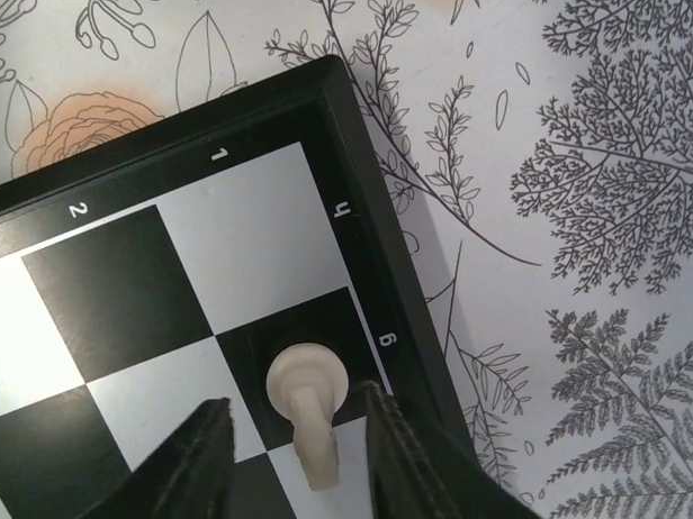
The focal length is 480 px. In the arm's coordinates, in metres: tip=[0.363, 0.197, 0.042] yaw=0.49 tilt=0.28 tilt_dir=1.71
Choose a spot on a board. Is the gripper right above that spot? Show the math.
Board: at (93, 299)
Where the gripper would land: (309, 425)
Gap right in the picture ≈ -0.046 m
Gap up in the picture ≈ 0.022 m
Picture right, in the arm's axes = (cos(yaw), sin(yaw)) = (cos(0.49), sin(0.49)) = (0.882, 0.471)
Picture up, in the arm's axes = (-sin(yaw), cos(yaw)) = (-0.471, 0.882)
Move = gap right · picture right + gap up · picture up = -0.046 · (0.882, 0.471) + 0.022 · (-0.471, 0.882) = (-0.051, -0.002) m
Goal = tip + move = (0.363, 0.197) + (-0.051, -0.002) = (0.312, 0.195) m
Length of the move = √((-0.051)² + (-0.002)²) = 0.051 m
Lined up (within 0.02 m)? 0.051 ≥ 0.02, so no
